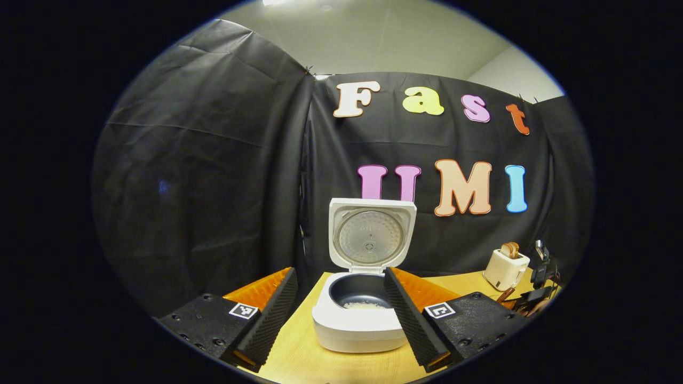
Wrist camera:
closest between the point at (x=276, y=168) and the point at (x=247, y=125): the point at (x=247, y=125)
depth to the point at (x=235, y=231): 477 mm
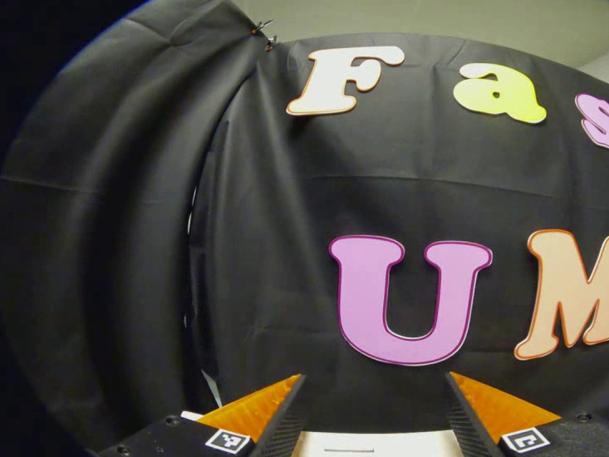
depth to the point at (x=410, y=180): 472 mm
